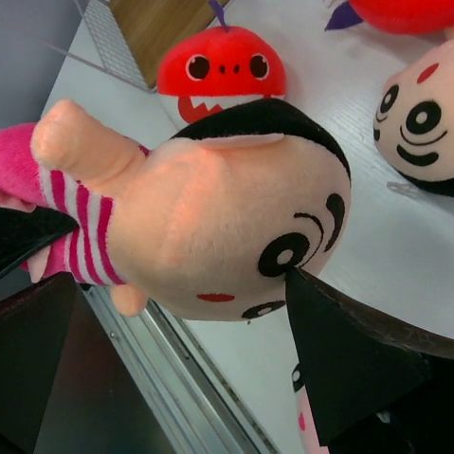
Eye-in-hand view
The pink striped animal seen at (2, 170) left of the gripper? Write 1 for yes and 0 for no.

1

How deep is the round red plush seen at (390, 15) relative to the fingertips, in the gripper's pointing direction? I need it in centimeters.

The round red plush seen at (390, 15) is 20.9cm ahead.

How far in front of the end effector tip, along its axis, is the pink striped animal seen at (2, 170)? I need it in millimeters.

41mm forward.

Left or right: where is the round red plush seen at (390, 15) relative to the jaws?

For the round red plush seen at (390, 15), it's right.

